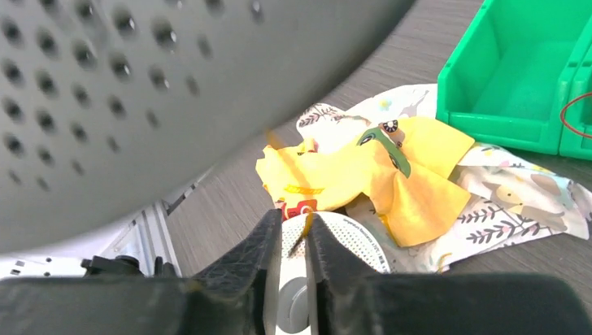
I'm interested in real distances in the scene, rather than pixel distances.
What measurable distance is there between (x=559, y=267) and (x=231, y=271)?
0.317m

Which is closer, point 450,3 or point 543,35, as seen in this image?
point 543,35

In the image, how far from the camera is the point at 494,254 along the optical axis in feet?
1.052

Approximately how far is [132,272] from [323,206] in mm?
275

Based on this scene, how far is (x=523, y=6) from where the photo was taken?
396 millimetres

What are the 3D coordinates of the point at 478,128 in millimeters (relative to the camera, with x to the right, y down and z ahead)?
(189, -40, 362)

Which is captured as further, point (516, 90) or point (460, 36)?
point (460, 36)

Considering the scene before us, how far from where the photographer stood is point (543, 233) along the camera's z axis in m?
0.306

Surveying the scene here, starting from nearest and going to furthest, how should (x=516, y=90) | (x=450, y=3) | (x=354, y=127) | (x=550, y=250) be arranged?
(x=550, y=250) → (x=516, y=90) → (x=354, y=127) → (x=450, y=3)

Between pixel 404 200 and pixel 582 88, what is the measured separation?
172mm

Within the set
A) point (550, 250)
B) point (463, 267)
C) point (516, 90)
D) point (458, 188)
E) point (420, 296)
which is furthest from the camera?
point (516, 90)

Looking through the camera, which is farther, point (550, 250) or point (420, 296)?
point (550, 250)

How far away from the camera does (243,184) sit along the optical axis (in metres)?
0.617

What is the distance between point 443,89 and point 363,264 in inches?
13.38

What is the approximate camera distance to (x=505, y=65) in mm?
431

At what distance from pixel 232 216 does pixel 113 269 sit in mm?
194

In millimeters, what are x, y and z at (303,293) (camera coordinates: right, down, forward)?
(8, 128, 353)

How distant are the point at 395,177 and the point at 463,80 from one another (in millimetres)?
148

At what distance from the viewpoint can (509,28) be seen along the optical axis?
424 millimetres

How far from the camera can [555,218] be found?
0.997ft

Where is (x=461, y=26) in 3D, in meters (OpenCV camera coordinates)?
(0.245, -0.209, 0.521)

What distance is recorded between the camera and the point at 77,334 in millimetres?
31

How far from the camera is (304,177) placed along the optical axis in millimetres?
487
